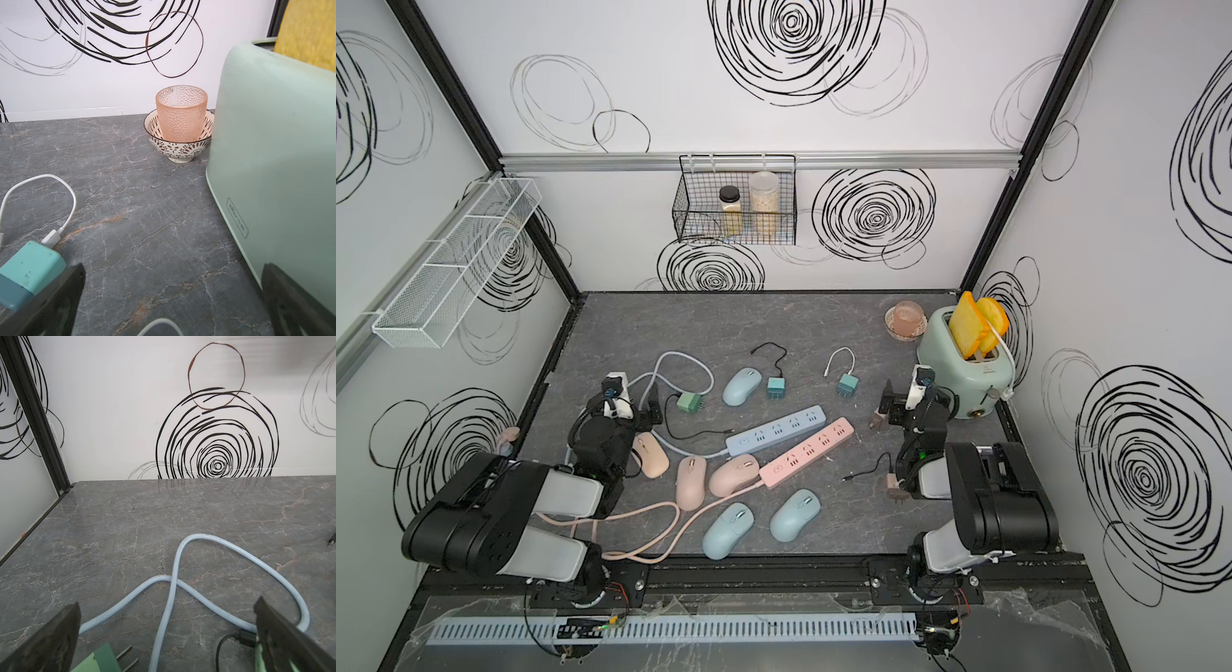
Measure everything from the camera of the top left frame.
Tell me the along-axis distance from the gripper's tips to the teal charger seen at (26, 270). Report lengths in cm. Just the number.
4.5

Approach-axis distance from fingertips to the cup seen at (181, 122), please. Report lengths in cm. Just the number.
18.5

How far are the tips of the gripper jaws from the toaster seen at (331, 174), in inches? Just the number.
3.5

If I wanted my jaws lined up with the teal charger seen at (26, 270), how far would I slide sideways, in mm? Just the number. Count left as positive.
128

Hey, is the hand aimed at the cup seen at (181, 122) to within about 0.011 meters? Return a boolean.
false

